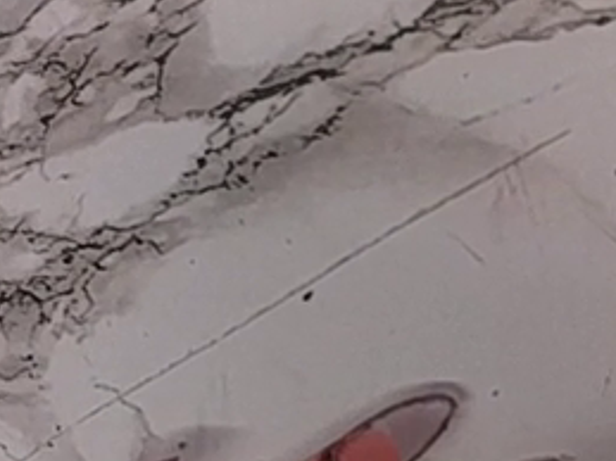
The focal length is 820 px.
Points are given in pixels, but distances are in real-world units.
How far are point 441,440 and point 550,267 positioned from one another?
1.49 inches

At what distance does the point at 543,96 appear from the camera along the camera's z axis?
0.509ft

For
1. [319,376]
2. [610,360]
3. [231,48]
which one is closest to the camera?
[610,360]

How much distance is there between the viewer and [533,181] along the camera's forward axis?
15.1cm

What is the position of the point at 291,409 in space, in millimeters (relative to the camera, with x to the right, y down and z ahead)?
(-4, 36, 162)

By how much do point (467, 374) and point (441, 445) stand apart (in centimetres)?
1.4

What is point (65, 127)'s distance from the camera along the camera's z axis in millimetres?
219

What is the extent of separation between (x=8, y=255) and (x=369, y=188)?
10.8 cm

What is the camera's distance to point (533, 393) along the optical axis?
140mm

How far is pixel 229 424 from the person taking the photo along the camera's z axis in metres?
0.168

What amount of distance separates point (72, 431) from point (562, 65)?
0.138 meters

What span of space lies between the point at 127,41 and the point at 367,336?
111mm

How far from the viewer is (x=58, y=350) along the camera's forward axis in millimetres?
198

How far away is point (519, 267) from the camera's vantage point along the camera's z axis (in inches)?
5.82

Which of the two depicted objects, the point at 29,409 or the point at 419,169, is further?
the point at 29,409

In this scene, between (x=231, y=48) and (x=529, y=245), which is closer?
(x=529, y=245)

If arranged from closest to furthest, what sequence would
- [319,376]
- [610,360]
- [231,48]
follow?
[610,360], [319,376], [231,48]

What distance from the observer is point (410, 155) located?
0.165m

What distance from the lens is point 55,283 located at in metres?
0.205

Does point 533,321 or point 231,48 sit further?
point 231,48

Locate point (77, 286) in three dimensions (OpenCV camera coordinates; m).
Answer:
(-0.058, 0.013, 0.201)

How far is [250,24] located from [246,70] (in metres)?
0.013

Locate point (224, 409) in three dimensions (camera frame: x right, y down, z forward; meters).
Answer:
(-0.018, 0.037, 0.170)
